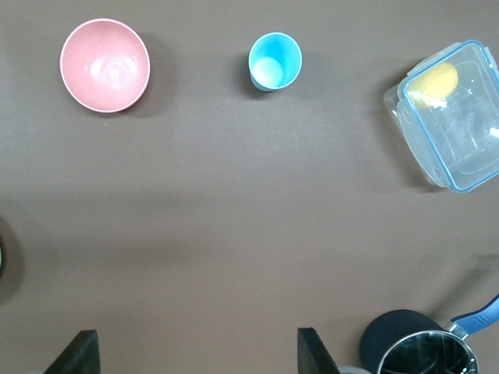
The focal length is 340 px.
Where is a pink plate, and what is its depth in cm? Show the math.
Location: (104, 56)
Opposite edges: (105, 18), (105, 112)
Span in pixels = 112 − 18 = 94 px
Physical span ≈ 13.8 cm
Depth = focal length × physical span ÷ span in pixels = 340 × 13.8 ÷ 94 = 49.9 cm
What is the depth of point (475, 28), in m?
0.556
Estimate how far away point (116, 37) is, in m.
0.528
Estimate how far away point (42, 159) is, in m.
0.582
